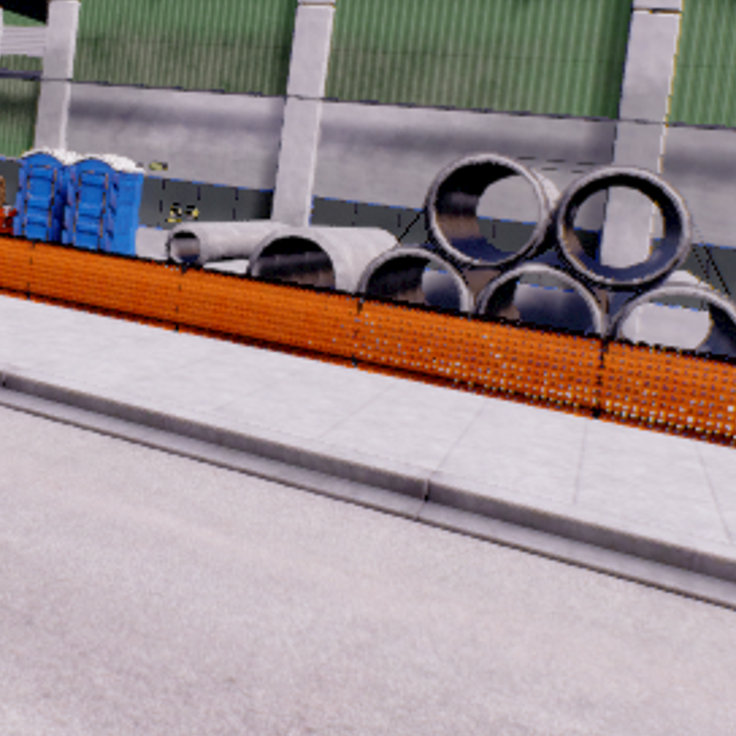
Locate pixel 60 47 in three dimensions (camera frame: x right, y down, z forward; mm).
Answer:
(-9109, -9536, 23572)

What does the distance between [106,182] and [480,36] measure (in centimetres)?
1022

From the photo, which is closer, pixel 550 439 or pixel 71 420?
pixel 71 420

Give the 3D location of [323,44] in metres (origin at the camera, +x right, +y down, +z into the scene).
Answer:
(-1.12, -8.43, 21.70)

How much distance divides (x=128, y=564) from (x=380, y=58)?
17.9 metres

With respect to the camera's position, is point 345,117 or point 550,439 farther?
point 345,117

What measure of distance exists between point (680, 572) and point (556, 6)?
52.4 feet

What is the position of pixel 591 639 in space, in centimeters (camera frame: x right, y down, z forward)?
(144, 178, 688)

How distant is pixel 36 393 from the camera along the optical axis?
386 inches

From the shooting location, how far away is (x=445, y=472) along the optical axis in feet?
30.0

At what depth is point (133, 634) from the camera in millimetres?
5597

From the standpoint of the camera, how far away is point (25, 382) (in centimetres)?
981

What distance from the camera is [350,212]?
22611 mm

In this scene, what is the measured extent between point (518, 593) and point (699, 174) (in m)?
15.6

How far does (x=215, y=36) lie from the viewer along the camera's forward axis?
22.6m

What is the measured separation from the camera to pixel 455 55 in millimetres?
21191

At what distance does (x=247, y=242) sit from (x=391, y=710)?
15.0m

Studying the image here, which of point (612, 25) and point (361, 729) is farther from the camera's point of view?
point (612, 25)

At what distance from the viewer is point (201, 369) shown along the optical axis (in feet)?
38.5

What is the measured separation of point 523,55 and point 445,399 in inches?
467

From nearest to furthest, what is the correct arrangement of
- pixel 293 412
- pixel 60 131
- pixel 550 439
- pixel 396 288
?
pixel 293 412
pixel 550 439
pixel 396 288
pixel 60 131

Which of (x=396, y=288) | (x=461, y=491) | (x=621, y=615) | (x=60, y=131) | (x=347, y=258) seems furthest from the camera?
(x=60, y=131)

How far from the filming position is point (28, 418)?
925 cm
